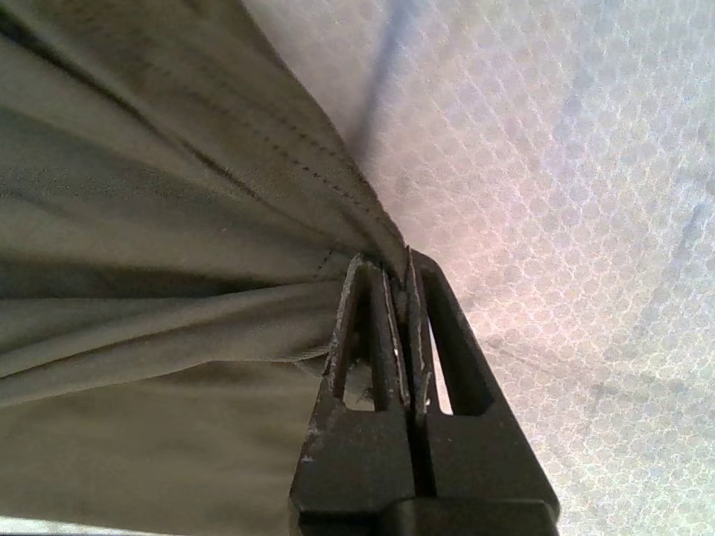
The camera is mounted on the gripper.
Prompt: How much is the distance from the surface at [687, 179] to the surface at [306, 57]?
Response: ~145 mm

Prompt: Give the 3D distance separating the surface at [70, 125] and the surface at [309, 36].
Response: ~79 mm

Prompt: Find the distance between the surface at [687, 179] and the camera.
Response: ~177 mm

Prompt: Distance from camera: which is greater, the surface at [70, 125] or the surface at [254, 424]?
Response: the surface at [254, 424]

